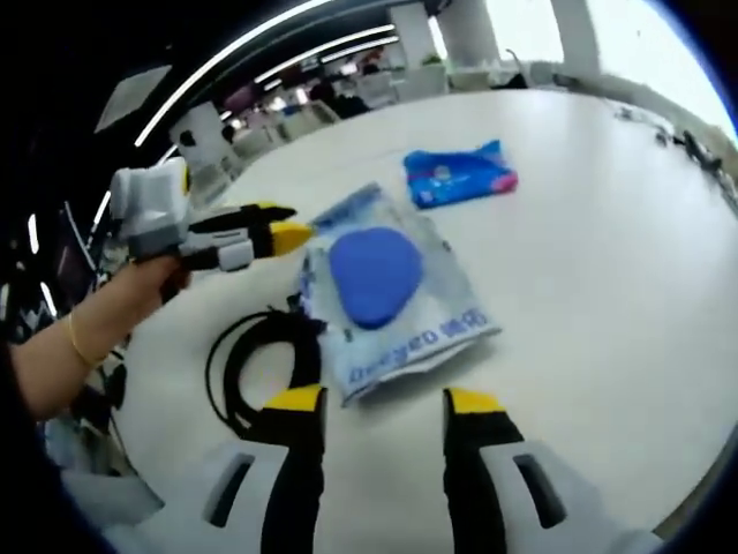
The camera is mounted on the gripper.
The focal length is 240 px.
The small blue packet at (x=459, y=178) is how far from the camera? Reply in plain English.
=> The small blue packet at (x=459, y=178) appears at a camera distance of 254 mm.
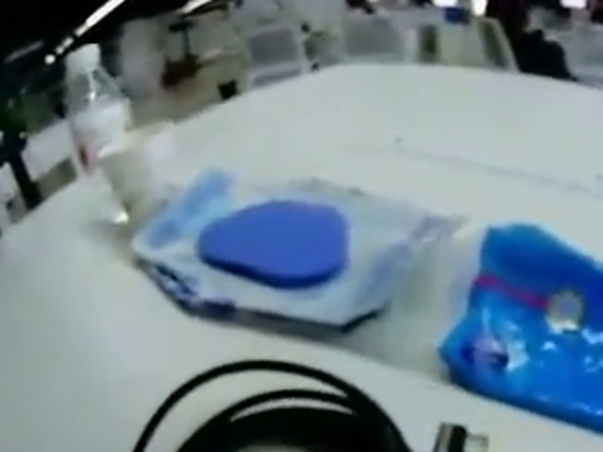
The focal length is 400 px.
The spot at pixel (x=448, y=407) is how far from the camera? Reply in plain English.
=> The spot at pixel (x=448, y=407) appears at a camera distance of 135 mm.
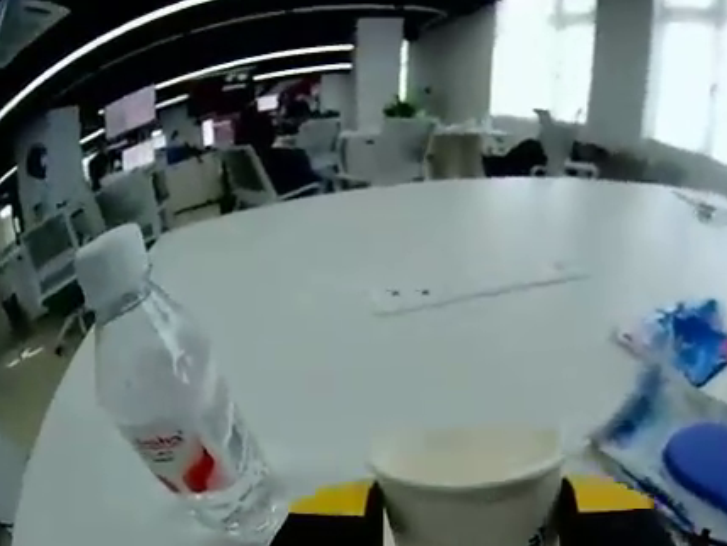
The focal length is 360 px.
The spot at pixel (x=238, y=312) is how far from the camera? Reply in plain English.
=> The spot at pixel (x=238, y=312) appears at a camera distance of 414 mm.
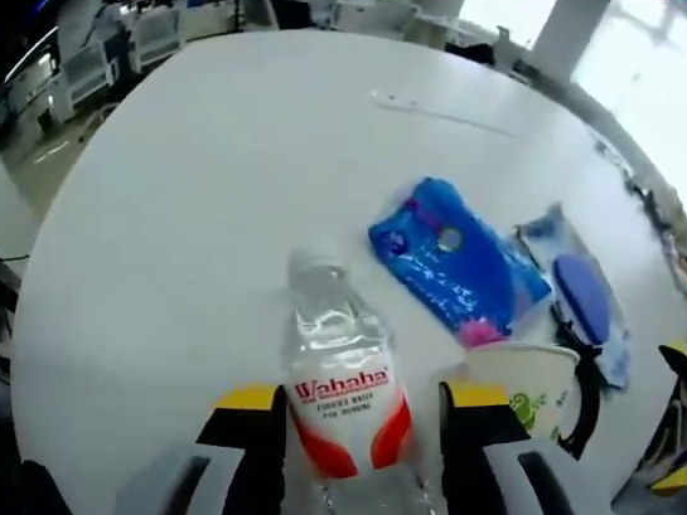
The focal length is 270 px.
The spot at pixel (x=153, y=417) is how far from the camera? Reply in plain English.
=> The spot at pixel (x=153, y=417) appears at a camera distance of 111 mm.
